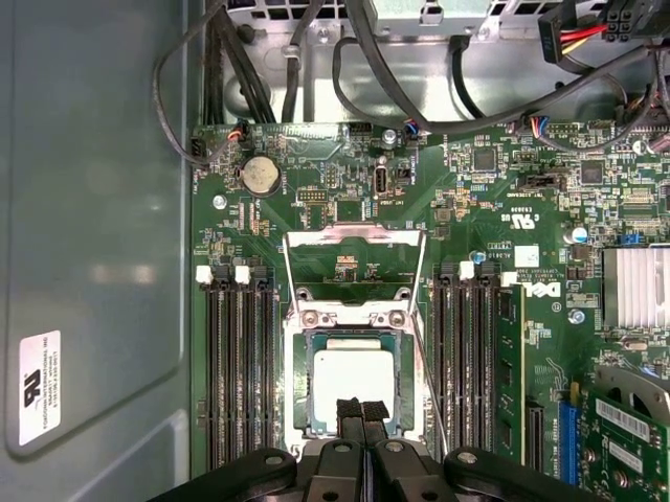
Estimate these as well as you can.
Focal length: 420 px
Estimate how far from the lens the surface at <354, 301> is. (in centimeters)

22.6 centimeters.

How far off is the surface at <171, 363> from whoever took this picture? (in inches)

8.3 inches.

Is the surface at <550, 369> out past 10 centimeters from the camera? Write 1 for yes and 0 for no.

1

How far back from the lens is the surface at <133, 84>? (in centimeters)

17.4 centimeters.

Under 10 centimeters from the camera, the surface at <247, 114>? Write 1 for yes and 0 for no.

0

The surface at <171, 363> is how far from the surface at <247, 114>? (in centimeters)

14.8 centimeters.

